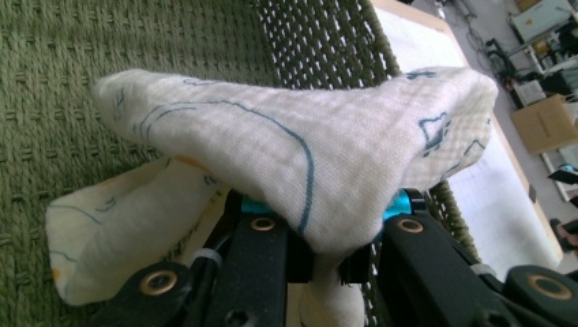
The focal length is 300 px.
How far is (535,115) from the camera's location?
8.517 ft

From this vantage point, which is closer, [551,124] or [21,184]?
[21,184]

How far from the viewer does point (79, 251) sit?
138 mm

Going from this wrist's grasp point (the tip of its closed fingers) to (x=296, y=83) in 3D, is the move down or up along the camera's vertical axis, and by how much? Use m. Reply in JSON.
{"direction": "up", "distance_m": 0.080}

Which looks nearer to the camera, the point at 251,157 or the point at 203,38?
the point at 251,157

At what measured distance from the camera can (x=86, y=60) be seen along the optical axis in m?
0.196

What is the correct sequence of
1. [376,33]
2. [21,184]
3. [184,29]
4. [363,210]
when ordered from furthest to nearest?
[184,29]
[376,33]
[21,184]
[363,210]

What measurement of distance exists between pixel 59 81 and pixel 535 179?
3.214m

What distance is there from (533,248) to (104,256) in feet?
2.059

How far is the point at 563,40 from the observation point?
3.402 metres

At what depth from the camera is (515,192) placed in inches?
21.46

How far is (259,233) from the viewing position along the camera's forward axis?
0.070m

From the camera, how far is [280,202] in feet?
0.246

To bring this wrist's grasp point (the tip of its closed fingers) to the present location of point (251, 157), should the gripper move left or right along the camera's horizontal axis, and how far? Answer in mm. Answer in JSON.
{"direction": "left", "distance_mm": 20}

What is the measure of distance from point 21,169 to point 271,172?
0.525 feet

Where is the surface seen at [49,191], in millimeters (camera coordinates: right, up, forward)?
(-131, -15, 160)

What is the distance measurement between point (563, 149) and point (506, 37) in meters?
1.450

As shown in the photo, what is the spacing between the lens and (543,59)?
3.491m

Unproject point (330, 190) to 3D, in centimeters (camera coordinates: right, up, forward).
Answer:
(1.0, -0.7, 7.4)

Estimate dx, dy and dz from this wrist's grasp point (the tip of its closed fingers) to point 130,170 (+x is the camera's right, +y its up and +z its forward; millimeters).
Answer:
(-102, 3, 58)

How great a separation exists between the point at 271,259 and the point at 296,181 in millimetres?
22

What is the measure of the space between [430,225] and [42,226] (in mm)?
183

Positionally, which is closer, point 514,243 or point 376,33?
point 376,33

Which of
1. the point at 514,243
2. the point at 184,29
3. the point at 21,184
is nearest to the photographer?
the point at 21,184

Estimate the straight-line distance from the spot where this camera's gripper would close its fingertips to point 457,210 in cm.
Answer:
10.4

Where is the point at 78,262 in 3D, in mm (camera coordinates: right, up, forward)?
(-98, -46, 136)

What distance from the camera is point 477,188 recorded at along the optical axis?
0.465 meters
